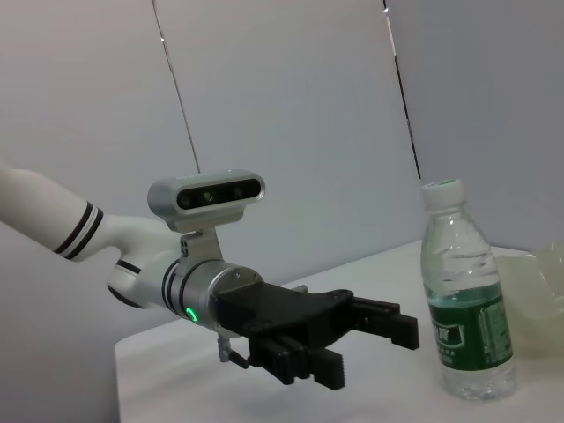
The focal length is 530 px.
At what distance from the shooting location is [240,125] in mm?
900

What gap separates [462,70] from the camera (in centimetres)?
82.2

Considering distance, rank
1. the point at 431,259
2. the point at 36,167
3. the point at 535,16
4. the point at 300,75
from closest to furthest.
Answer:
the point at 431,259 → the point at 535,16 → the point at 36,167 → the point at 300,75

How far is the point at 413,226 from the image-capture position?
3.324ft

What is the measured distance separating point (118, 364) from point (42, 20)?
0.52 metres

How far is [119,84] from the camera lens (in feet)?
2.75

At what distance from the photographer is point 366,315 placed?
0.39 metres

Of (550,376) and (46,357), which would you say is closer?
(550,376)

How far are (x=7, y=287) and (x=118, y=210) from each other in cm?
19.5

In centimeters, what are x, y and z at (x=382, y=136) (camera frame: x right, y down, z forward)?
(17.4, -14.1, 98.1)

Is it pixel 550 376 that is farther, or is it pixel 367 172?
pixel 367 172

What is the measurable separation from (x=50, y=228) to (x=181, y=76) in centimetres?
43.4

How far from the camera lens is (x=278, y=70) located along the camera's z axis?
912mm

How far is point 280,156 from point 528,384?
22.78 inches

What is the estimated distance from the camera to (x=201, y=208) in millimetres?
428

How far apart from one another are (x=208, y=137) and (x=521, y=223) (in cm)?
50.5

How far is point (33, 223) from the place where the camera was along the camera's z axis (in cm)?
50.0

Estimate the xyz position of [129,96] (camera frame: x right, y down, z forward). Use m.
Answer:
(-0.248, -0.183, 0.844)

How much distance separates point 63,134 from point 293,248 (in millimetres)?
417

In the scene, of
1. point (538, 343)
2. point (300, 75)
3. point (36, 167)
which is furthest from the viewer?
point (300, 75)

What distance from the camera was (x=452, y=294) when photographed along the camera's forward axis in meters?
0.42

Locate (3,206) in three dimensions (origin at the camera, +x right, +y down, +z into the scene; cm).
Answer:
(-25.9, -0.5, 49.0)
